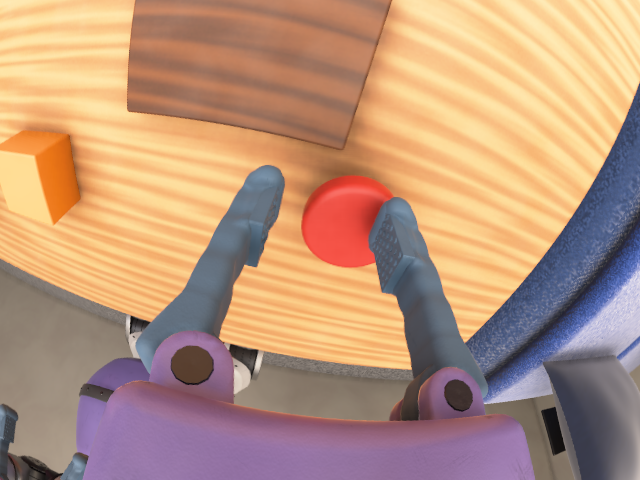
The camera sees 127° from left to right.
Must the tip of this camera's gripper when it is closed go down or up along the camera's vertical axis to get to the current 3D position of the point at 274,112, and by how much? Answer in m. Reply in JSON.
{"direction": "up", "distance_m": 0.050}

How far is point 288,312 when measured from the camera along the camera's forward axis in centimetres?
25.7

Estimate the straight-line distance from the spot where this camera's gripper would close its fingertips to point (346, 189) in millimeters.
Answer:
14

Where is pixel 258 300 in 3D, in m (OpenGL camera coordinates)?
(-0.055, -0.054, -0.248)

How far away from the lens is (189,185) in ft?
0.585

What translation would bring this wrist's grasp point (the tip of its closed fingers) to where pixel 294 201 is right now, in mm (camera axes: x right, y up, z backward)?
(-21, 10, -50)

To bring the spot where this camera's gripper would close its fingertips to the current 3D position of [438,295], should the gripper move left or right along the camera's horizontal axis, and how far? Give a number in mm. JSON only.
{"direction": "right", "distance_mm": 37}

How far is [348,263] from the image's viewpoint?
168 mm

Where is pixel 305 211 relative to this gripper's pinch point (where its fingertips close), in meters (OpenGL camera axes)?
(-0.012, 0.000, -0.015)

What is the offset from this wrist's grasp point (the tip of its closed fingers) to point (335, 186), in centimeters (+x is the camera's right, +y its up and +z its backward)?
(0.3, 1.2, -0.6)

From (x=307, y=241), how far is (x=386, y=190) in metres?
0.051

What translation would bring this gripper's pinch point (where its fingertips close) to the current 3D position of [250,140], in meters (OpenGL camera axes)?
(-0.045, 0.044, -0.024)

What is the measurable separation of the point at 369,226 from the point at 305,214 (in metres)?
0.034

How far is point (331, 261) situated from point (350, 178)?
50 mm

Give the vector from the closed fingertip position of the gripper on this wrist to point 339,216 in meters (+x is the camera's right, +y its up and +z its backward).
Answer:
(0.006, -0.002, -0.013)

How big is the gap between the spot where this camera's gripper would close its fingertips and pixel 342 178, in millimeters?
21

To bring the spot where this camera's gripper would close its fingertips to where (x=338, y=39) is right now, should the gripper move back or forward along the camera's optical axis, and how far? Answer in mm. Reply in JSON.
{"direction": "back", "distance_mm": 24}

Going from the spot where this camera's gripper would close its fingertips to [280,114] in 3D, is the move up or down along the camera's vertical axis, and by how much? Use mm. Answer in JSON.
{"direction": "up", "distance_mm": 49}

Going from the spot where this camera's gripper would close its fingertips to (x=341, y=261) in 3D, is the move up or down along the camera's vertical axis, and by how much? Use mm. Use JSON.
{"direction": "down", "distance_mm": 27}

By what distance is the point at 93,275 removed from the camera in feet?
0.802
